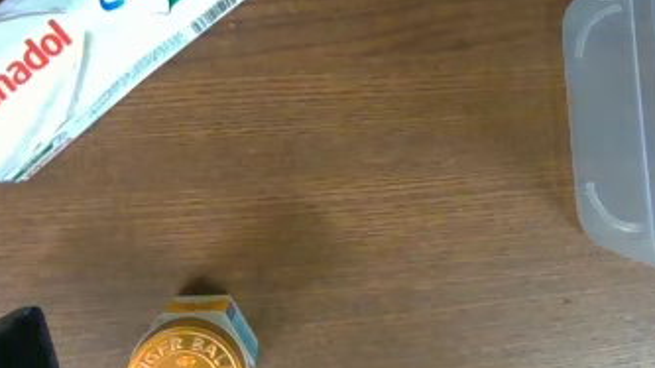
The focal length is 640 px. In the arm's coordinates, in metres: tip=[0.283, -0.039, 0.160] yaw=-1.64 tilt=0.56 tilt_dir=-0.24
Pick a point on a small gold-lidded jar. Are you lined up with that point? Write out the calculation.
Small gold-lidded jar: pixel (191, 367)
Where the gripper would land: (324, 235)
Offset right in the image: about -0.044 m
Offset up in the image: about -0.037 m
Image right, in the arm's axes = (cos(yaw), sin(yaw)) = (cos(-1.64), sin(-1.64)) = (-0.069, -0.998)
Image up, in the arm's axes = (-sin(yaw), cos(yaw)) = (0.998, -0.069)
Move = offset right * image right + offset up * image up = -0.044 * (-0.069, -0.998) + (-0.037) * (0.998, -0.069) = (-0.034, 0.046) m
Goal = tip + move = (0.283, -0.039) + (-0.034, 0.046) = (0.249, 0.007) m
Length of the move = sqrt((-0.034)^2 + 0.046^2) = 0.057 m
Lined up (within 0.02 m)? 0.057 >= 0.02, so no
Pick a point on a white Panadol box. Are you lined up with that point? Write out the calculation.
White Panadol box: pixel (20, 83)
Where the gripper would land: (324, 235)
Offset right in the image: about -0.110 m
Offset up in the image: about 0.056 m
Image right, in the arm's axes = (cos(yaw), sin(yaw)) = (cos(-1.64), sin(-1.64)) = (-0.069, -0.998)
Image up, in the arm's axes = (-sin(yaw), cos(yaw)) = (0.998, -0.069)
Move = offset right * image right + offset up * image up = -0.110 * (-0.069, -0.998) + 0.056 * (0.998, -0.069) = (0.063, 0.106) m
Goal = tip + move = (0.283, -0.039) + (0.063, 0.106) = (0.346, 0.067) m
Length of the move = sqrt(0.063^2 + 0.106^2) = 0.123 m
Lined up (within 0.02 m)? 0.123 >= 0.02, so no
